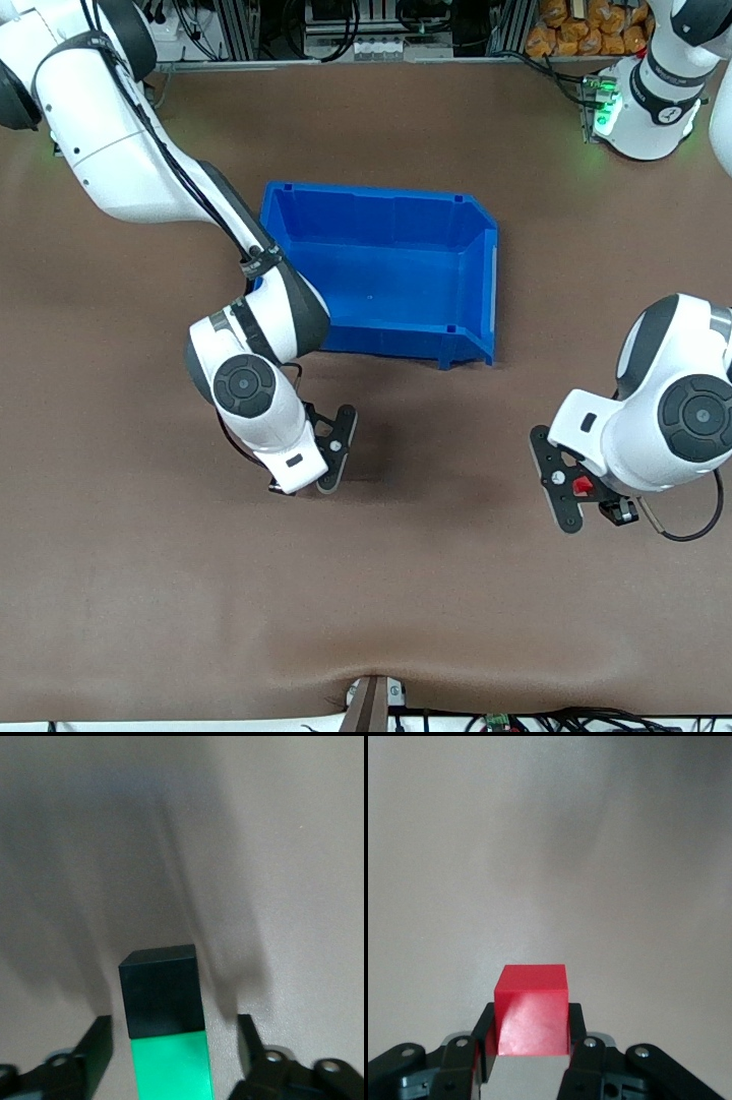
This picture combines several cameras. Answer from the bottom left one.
How far apart are the jaw tips and the joined green cube at (170, 1066), in centimeters? Reply in plain English. -> Something like 4.4 cm.
